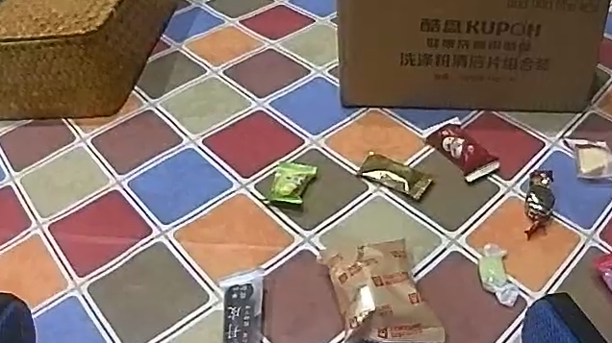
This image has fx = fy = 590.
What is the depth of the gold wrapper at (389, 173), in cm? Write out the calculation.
Real span ≈ 5.6 cm
Endpoints: (362, 162), (426, 189)
Span in the image = sqrt((426 - 362)^2 + (189 - 162)^2) = 69 px
Distance from the camera = focal length * real span / span in the image = 590 * 5.6 / 69 = 47.9 cm
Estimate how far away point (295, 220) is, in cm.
43.5
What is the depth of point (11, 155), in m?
0.52
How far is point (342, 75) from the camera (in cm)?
51.6
